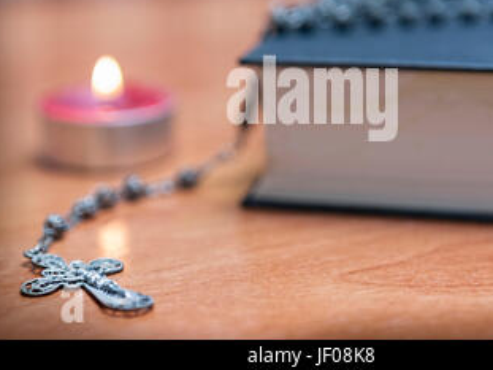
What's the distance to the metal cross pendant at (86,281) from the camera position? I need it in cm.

32.6 cm

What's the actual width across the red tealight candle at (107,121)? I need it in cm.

3.9 cm

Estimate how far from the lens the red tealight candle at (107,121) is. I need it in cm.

39.8 cm

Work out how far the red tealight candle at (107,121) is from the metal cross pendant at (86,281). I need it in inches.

3.2 in

